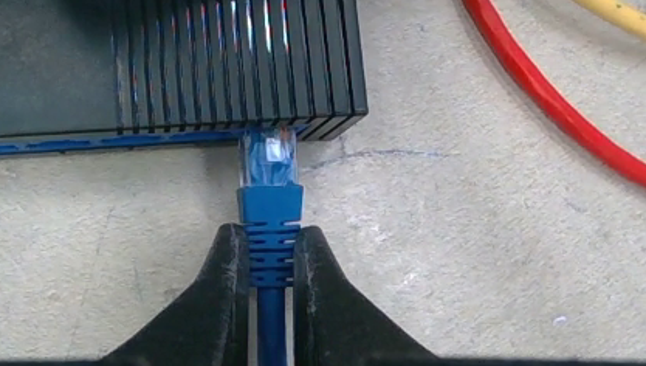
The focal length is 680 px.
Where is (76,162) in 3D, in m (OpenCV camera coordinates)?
(-0.055, -0.005, 0.147)

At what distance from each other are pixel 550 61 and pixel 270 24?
8.8cm

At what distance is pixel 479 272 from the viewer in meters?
0.172

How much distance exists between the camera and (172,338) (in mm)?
84

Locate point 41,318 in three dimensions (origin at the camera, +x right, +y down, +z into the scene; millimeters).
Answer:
(-61, 29, 142)

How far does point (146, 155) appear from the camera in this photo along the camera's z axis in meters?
0.152

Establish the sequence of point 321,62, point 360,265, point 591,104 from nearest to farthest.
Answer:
1. point 321,62
2. point 360,265
3. point 591,104

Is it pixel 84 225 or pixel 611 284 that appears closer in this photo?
pixel 84 225

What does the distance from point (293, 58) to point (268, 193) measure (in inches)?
1.10

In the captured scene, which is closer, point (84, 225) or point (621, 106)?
point (84, 225)

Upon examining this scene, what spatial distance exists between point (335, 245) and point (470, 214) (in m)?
0.037

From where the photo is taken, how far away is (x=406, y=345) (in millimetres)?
85

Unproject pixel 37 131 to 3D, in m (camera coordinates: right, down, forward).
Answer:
(-0.053, -0.010, 0.121)

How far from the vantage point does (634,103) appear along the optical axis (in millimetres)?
191

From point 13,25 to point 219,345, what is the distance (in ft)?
0.255

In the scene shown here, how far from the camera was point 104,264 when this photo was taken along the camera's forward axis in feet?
0.483

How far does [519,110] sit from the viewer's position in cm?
18.0

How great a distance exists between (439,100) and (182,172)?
0.068 meters

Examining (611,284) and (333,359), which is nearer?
(333,359)

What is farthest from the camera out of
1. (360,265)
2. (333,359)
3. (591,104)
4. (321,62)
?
(591,104)

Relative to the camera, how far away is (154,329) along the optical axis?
8.8cm

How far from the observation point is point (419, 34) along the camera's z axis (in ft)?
0.572

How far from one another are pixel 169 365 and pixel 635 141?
0.157 m
